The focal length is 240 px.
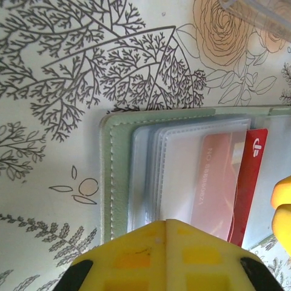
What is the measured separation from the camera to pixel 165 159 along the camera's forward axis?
0.285ft

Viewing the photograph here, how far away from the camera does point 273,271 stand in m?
0.225

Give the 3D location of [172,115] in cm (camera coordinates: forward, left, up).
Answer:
(9.7, -1.1, 1.2)

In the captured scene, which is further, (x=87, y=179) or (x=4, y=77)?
(x=87, y=179)

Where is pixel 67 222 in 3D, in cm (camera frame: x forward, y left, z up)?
(8.8, 2.8, -2.8)

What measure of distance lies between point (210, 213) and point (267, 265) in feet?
0.494

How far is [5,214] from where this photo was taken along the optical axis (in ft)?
0.248

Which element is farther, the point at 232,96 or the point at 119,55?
the point at 232,96

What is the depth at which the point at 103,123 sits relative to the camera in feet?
0.273

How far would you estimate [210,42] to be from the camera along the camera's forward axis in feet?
0.327

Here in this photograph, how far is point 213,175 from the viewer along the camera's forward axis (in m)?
0.106

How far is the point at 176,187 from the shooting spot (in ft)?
0.309

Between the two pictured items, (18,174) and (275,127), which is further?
(275,127)

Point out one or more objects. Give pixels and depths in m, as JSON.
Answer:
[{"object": "open card holder", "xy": [113, 181], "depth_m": 0.090}]

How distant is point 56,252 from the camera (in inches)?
3.49

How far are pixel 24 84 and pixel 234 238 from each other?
0.430 feet

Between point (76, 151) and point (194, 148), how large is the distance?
1.76 inches

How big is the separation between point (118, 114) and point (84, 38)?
0.026 m
